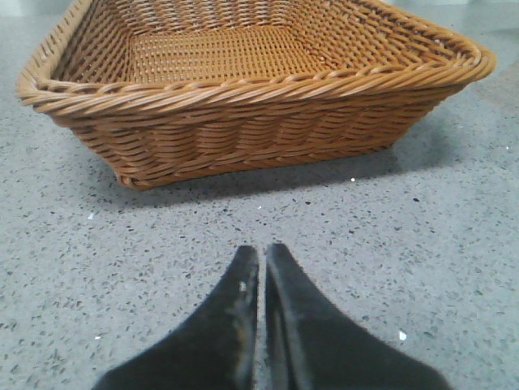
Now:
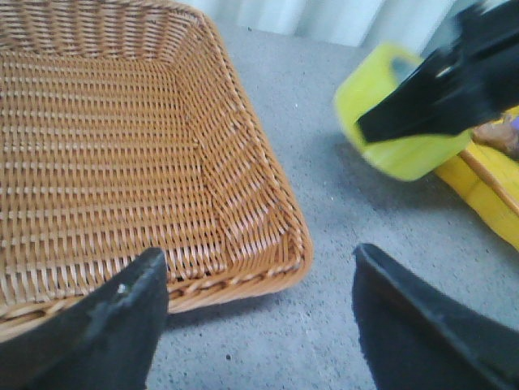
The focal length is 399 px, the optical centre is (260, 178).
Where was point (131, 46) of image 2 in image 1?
[246, 16]
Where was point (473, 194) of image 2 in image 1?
out of view
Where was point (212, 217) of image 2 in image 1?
hidden
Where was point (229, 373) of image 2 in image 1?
[422, 211]
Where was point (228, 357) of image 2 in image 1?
[415, 199]
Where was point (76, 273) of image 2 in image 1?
hidden
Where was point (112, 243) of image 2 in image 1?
hidden
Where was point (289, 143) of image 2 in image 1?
hidden
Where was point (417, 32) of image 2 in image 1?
out of view
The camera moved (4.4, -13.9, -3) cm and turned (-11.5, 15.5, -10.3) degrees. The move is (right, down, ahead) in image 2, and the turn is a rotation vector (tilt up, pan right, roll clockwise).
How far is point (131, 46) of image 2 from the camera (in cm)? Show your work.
Match in image 1: (246, 16)
Lens distortion: small
Without the rotation = (246, 16) rotated by (11.5, -15.5, 10.3) degrees = (169, -107)
Disparity in y = -107 − 46 = -153 px
Pixels from centre = -107 − 178 = -285 px
Depth = (focal length × move down − pixels from centre × move ahead) ÷ disparity = (399 × (-13.9) − (-285) × (-3)) ÷ (-153) = (-5546.1 − 855) ÷ (-153) = -6401.1 ÷ (-153) = 41.8 cm
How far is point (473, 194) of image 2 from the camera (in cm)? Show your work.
Match in image 1: out of view, so can't triangulate
Depth by eye ≈ 41.4 cm
